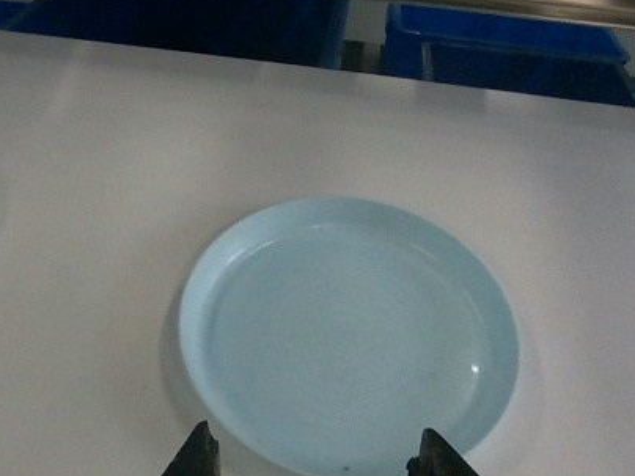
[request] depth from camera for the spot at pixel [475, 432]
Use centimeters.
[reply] About 31.4 centimeters
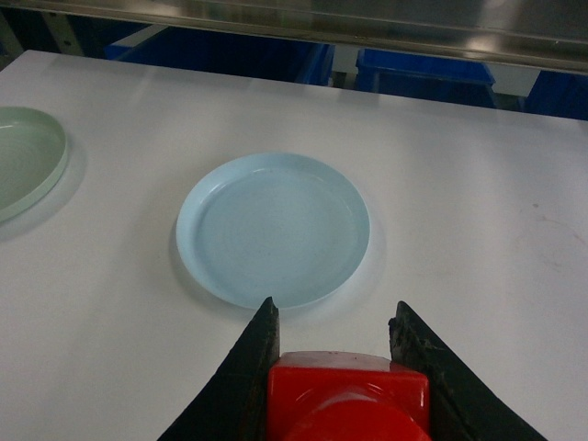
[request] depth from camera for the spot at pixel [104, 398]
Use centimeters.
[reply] About 27.5 centimeters
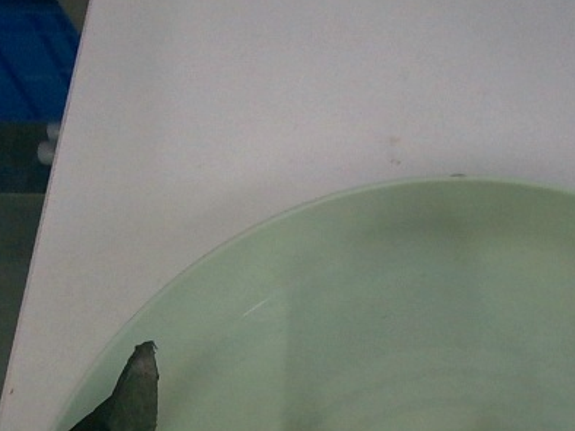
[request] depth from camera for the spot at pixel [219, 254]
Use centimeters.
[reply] About 13.2 centimeters
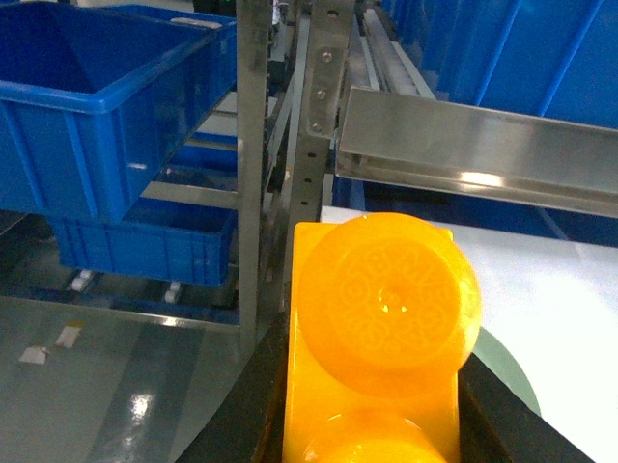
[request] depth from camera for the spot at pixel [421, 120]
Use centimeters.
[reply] About 39.7 centimeters
